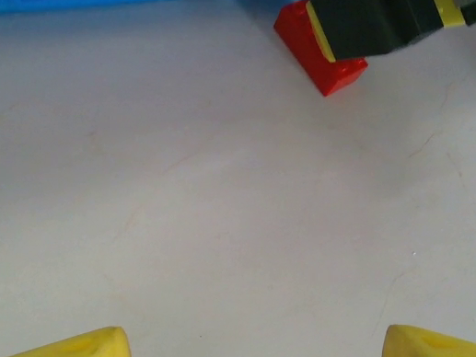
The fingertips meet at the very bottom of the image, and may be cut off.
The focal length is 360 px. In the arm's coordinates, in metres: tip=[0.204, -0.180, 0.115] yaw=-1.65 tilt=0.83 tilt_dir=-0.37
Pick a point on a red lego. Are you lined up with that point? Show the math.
Red lego: at (330, 76)
Where the gripper would land if lowered vertically: (197, 342)
Gap right in the image ≈ 0.077 m
Gap up in the image ≈ 0.164 m
Image right, in the arm's axes = (cos(yaw), sin(yaw)) = (cos(-1.65), sin(-1.65)) = (-0.079, -0.997)
Image up, in the arm's axes = (-sin(yaw), cos(yaw)) = (0.997, -0.079)
Move = gap right × image right + gap up × image up = 0.077 × (-0.079, -0.997) + 0.164 × (0.997, -0.079) = (0.157, -0.090) m
Goal = tip + move = (0.204, -0.180) + (0.157, -0.090) = (0.361, -0.270) m
Distance to move = √(0.157² + (-0.090)²) = 0.181 m
Lined up (within 0.02 m)? 0.181 ≥ 0.02, so no
